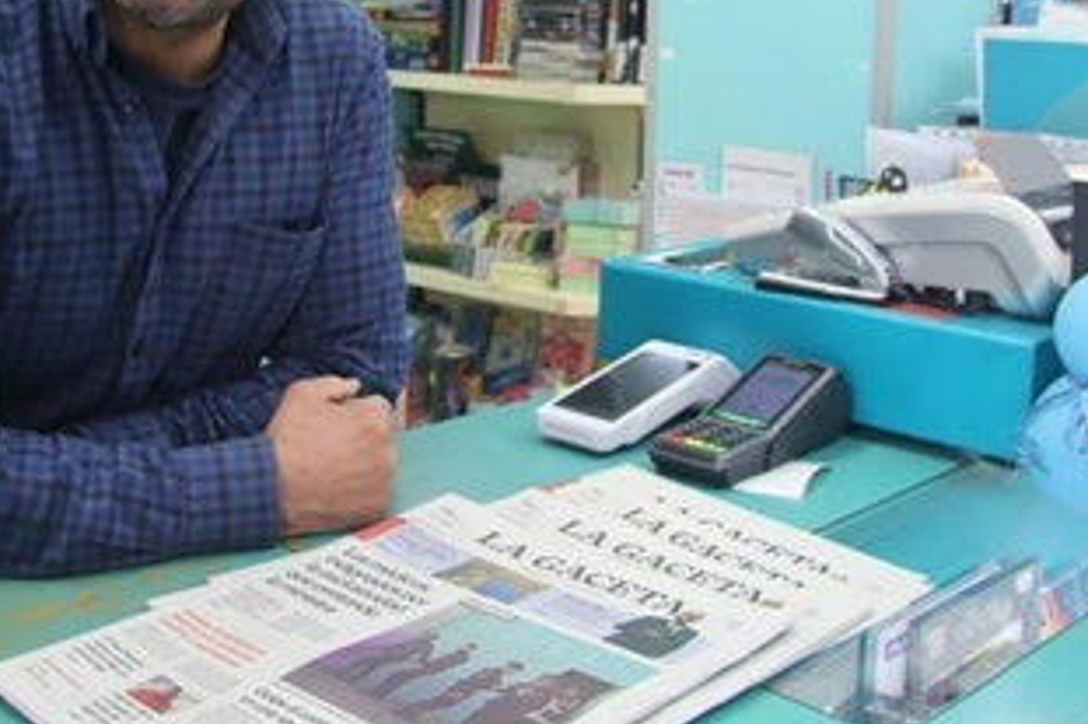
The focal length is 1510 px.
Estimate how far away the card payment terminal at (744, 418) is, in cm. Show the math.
Endpoints: (681, 481), (834, 368)
Actual size ≈ 17.9 cm
Size in pixels = √((834 − 681)² + (481 − 368)²) = 190 px
Distance = focal length × actual size ÷ size in pixels = 1510 × 17.9 ÷ 190 = 142.3 cm
